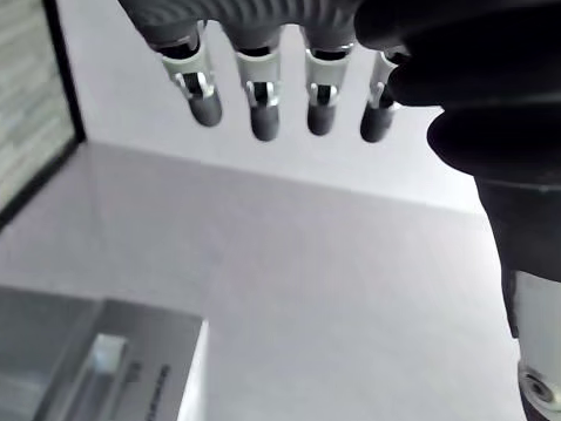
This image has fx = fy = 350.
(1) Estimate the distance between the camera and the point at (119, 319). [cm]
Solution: around 36.2 centimetres
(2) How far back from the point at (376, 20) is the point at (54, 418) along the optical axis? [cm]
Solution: around 22.6 centimetres
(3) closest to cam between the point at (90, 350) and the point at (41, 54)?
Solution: the point at (90, 350)
